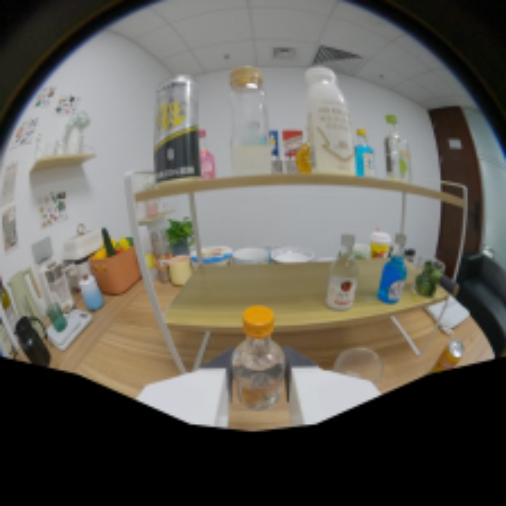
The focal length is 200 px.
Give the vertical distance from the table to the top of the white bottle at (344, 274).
Its top is 25.2 cm up.
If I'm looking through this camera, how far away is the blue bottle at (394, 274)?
Roughly 21.7 cm from the viewpoint.
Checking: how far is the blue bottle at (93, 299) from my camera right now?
Depth: 48.3 cm.
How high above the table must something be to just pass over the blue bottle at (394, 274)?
It reaches 25.2 cm.
